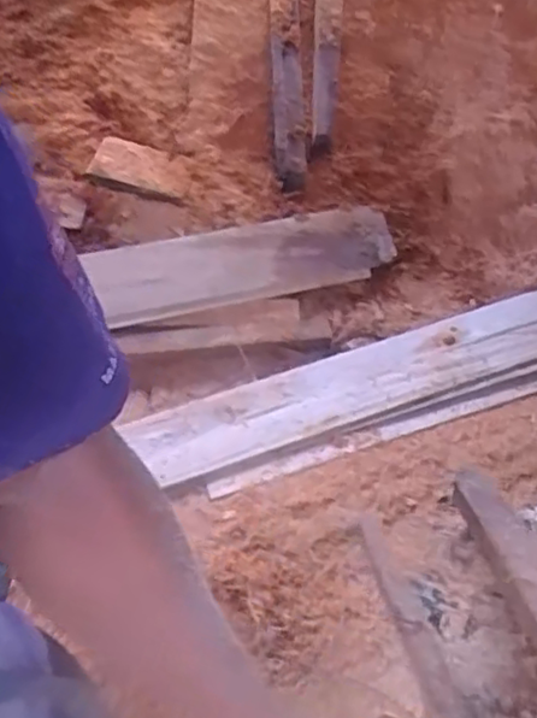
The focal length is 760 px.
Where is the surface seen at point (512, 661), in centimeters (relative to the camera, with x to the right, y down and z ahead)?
(24.6, 30.2, 78.4)

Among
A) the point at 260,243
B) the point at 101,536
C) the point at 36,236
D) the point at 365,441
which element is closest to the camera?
the point at 36,236

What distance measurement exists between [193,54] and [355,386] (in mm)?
980

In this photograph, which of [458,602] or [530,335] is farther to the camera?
[530,335]

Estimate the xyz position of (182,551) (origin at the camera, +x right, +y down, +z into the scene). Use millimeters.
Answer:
(-47, 104, 431)

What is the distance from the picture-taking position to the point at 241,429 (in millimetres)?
1531

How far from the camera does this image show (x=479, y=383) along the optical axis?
5.210ft

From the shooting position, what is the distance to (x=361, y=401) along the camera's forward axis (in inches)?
62.19

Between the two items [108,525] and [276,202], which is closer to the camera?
[108,525]

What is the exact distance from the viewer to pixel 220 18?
6.194ft

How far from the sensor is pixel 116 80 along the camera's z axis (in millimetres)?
1964

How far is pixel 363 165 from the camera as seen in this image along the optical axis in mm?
1805

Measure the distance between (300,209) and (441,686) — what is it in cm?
121.3

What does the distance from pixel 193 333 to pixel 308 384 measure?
274 millimetres

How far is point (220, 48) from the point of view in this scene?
188.2cm

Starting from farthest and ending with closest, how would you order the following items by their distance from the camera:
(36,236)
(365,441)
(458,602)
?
(365,441) > (458,602) > (36,236)

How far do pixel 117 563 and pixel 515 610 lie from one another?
0.543 metres

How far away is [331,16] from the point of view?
1.784 m

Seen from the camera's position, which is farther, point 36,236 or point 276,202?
point 276,202

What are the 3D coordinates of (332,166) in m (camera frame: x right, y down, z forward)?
(0.158, -0.473, 1.827)

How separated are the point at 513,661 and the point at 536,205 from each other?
126.9cm

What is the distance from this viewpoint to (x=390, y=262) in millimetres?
1752

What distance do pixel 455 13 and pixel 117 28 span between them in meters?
0.869
